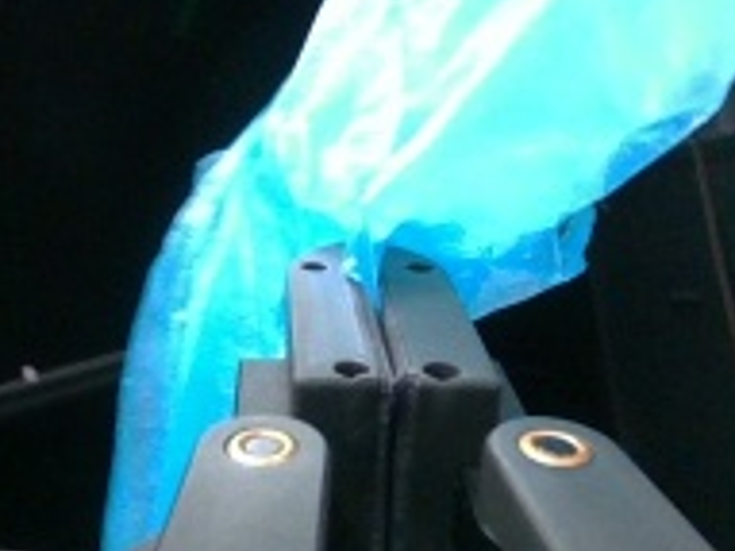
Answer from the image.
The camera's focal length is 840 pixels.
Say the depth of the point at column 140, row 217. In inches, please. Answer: ~50.9 in
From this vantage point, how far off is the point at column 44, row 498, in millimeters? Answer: ~1157 mm
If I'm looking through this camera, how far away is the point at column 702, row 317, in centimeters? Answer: ~144.4 cm
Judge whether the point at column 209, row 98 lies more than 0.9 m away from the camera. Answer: yes
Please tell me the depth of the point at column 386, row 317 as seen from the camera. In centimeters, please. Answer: ~9.6 cm
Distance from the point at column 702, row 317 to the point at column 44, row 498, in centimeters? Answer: ~108.0 cm
